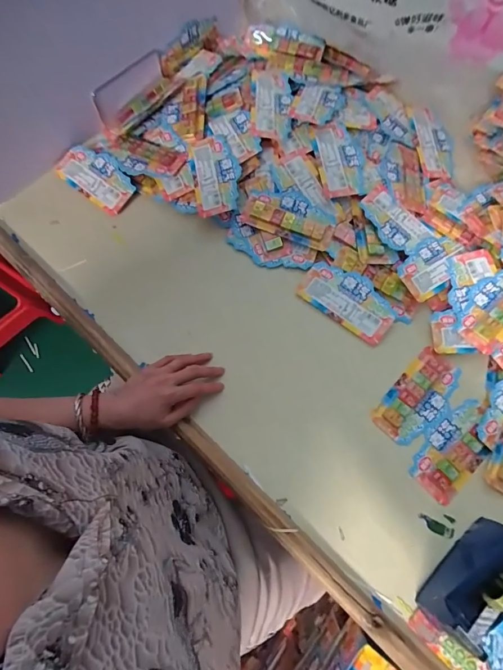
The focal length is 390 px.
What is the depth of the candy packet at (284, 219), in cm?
62.3
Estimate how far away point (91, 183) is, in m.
0.649
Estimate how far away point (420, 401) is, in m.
0.545
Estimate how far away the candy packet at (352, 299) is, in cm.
59.1
